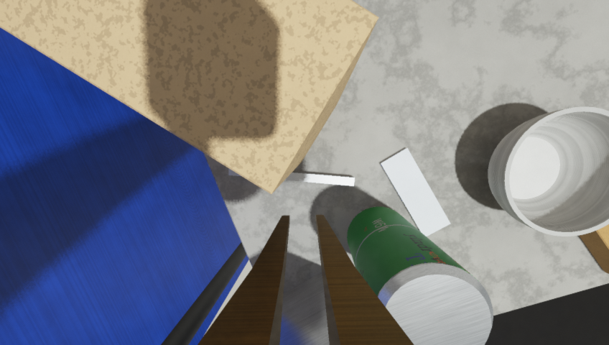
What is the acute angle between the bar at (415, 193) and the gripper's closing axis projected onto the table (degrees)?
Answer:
59
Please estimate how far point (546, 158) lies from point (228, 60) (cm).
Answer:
29.8
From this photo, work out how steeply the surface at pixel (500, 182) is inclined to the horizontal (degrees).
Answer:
88
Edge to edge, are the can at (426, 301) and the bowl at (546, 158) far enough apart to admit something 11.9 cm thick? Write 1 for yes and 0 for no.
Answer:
0
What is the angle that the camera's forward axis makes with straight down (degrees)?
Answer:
8
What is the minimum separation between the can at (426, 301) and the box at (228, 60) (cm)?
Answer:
8.1
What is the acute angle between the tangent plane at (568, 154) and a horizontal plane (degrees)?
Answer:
46
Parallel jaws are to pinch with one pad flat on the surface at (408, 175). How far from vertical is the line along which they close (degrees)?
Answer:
0
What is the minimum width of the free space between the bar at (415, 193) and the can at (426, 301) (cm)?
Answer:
0.8
